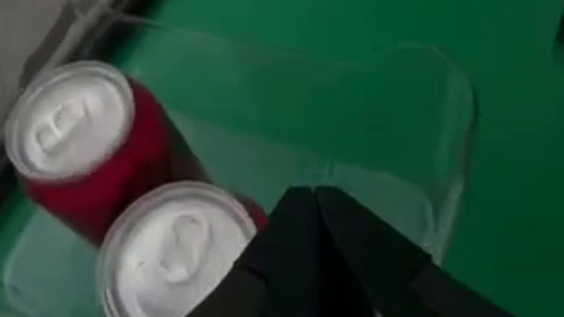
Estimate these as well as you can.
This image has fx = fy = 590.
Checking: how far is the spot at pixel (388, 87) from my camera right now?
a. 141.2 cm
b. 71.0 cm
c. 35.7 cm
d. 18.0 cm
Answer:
c
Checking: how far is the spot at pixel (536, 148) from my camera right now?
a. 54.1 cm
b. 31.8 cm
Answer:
b
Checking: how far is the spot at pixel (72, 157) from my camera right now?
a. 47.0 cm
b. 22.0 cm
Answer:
b
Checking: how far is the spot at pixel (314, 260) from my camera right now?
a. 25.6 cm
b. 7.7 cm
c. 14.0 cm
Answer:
b
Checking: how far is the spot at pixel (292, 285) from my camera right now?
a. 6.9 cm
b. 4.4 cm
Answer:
a
